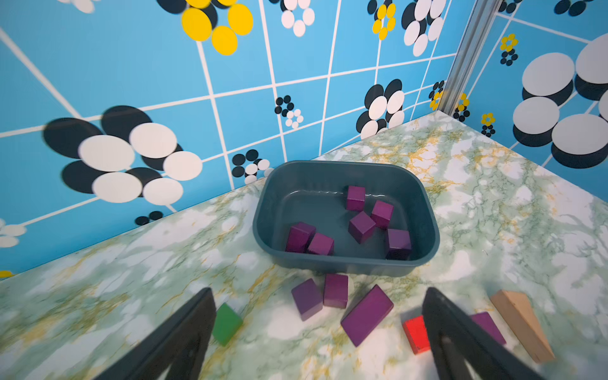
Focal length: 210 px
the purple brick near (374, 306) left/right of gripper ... right
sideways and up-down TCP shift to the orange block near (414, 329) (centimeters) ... 11.6 to the right / 16.9 down
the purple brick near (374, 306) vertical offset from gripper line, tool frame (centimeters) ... 16.0 down
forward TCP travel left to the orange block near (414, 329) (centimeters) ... 8.3
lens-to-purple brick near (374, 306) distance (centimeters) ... 26.0
